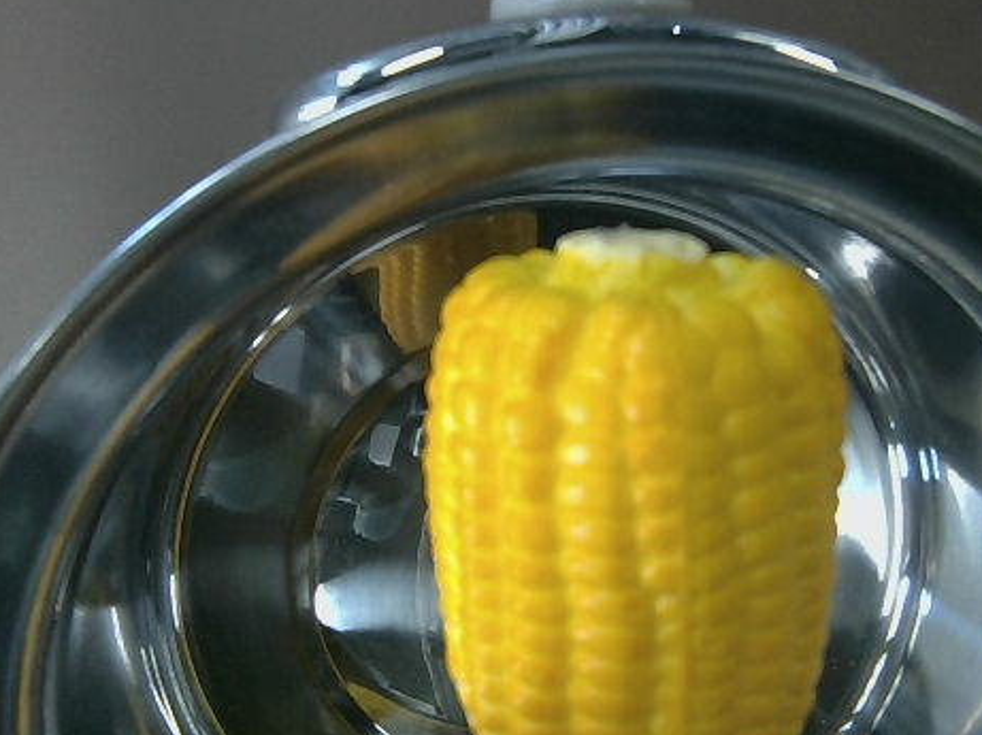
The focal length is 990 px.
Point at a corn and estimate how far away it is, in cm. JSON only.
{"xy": [635, 390], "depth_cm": 10.4}
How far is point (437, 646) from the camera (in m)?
0.256
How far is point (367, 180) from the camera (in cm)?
14.8
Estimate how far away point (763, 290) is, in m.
0.108
